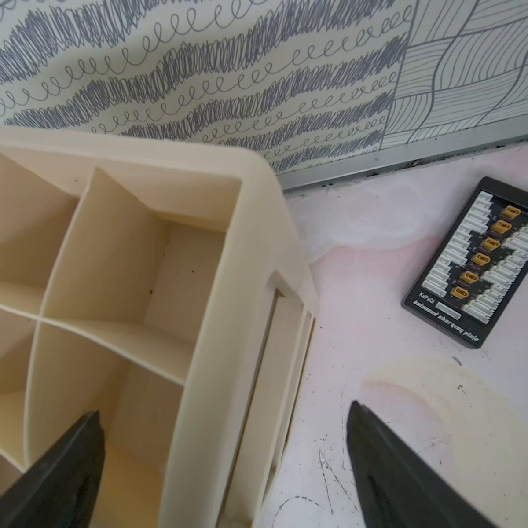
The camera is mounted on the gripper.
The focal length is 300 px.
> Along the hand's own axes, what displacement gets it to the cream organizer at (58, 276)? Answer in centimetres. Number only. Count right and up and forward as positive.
(-5.3, +4.1, +1.9)
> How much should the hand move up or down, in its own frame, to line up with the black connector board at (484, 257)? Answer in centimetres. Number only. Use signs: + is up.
-3.3
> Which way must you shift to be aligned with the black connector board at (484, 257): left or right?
right
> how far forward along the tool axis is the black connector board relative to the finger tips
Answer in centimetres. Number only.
18.3
